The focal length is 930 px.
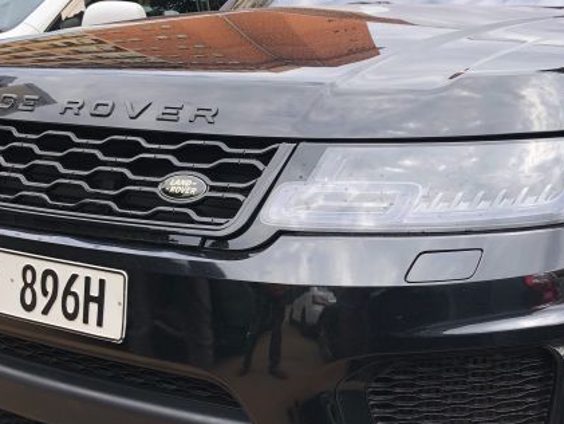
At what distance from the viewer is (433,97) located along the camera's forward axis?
1.50m

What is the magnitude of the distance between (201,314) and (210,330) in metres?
0.03

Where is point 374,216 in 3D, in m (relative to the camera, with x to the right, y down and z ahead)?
(0.14, 0.01, 1.41)

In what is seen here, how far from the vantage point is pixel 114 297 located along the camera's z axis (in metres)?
1.50

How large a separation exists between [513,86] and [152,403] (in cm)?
78

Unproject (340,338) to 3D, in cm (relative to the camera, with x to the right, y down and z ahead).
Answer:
(9, 19, 136)

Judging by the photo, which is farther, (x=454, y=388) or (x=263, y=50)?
(x=263, y=50)

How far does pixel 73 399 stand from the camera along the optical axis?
157cm

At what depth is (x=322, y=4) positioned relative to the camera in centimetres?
267

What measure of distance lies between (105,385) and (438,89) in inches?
28.9

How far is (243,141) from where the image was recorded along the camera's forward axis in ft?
4.96

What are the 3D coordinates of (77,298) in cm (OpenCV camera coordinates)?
(-33, 14, 154)

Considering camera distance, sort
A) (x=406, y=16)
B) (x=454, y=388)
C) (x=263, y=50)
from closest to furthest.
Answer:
1. (x=454, y=388)
2. (x=263, y=50)
3. (x=406, y=16)

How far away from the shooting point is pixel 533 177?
4.67 feet

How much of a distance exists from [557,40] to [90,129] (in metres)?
0.89

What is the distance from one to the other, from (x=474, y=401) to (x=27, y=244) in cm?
79

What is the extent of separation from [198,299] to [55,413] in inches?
14.8

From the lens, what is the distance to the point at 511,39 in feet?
5.91

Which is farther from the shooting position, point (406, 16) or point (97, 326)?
point (406, 16)

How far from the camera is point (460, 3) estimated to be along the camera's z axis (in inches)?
96.2

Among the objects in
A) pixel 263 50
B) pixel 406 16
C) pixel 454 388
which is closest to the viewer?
pixel 454 388

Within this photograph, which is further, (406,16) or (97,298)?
(406,16)

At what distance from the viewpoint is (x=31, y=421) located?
1792mm
